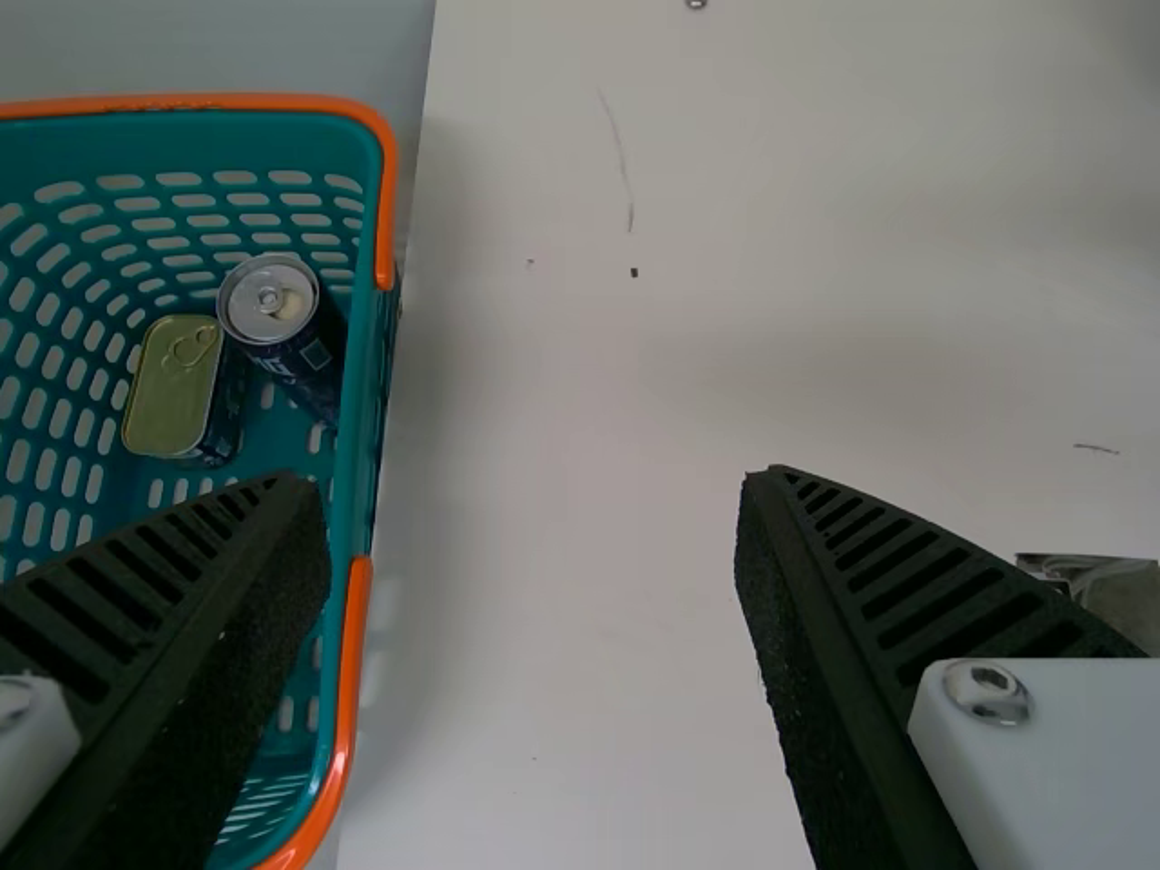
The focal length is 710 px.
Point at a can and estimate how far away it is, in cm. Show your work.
Pixel: (276, 309)
Opposite edges: (262, 367), (333, 306)
Size in pixels = sqrt((333 - 262)^2 + (367 - 306)^2) = 94 px
Physical size: about 5.0 cm
Distance = focal length * physical size / size in pixels = 710 * 5.0 / 94 = 37.8 cm
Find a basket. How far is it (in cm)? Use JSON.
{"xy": [135, 198], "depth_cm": 42.8}
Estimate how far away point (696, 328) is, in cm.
38.1
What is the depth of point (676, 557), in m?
0.341
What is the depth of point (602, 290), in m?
0.389
